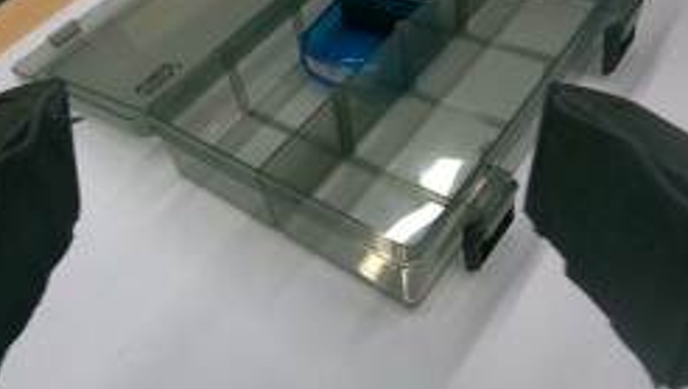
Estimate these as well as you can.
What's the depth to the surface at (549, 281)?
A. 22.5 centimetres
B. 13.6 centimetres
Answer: A. 22.5 centimetres
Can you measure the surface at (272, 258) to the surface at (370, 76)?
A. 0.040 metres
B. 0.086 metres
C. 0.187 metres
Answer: B. 0.086 metres
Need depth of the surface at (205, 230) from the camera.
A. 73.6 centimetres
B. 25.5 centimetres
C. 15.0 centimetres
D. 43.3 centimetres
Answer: B. 25.5 centimetres
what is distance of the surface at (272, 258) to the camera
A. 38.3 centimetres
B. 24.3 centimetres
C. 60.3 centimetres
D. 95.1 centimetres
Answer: B. 24.3 centimetres
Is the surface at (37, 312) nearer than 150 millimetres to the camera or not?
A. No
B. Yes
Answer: A. No
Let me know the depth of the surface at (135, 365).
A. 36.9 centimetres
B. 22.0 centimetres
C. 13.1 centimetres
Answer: B. 22.0 centimetres
